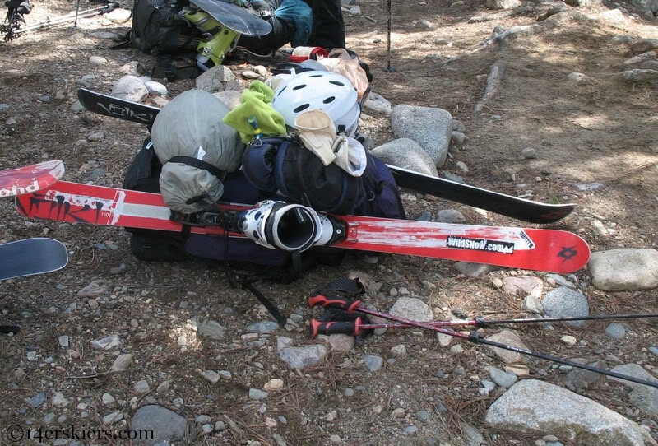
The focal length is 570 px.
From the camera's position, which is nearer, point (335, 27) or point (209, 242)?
point (209, 242)

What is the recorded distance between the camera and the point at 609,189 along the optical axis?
3822mm

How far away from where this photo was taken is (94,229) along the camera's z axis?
334 cm

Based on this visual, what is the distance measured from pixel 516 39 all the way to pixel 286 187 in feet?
16.0

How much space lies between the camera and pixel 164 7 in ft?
17.6

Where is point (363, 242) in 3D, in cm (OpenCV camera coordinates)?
(19, 10, 306)

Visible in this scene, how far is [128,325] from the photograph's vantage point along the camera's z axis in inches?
104

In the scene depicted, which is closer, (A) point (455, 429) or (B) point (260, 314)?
(A) point (455, 429)

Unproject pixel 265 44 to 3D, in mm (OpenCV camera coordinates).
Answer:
(-638, -1781, 5719)

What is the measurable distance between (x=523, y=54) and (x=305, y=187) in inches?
175

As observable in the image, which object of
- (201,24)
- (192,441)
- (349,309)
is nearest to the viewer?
(192,441)

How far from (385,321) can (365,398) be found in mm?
485

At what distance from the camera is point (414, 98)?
17.8 ft

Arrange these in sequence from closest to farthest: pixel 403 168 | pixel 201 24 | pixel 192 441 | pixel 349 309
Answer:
1. pixel 192 441
2. pixel 349 309
3. pixel 403 168
4. pixel 201 24

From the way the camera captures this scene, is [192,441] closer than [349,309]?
Yes

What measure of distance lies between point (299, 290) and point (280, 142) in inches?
30.3

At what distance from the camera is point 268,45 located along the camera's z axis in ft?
18.8

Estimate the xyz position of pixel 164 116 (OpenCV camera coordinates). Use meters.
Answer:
(-0.84, -0.54, 2.90)

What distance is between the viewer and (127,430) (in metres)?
2.11

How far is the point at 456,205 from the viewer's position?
3709mm

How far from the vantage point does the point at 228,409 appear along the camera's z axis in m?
2.25

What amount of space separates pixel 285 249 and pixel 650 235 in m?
2.22

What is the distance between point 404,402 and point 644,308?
1.43m
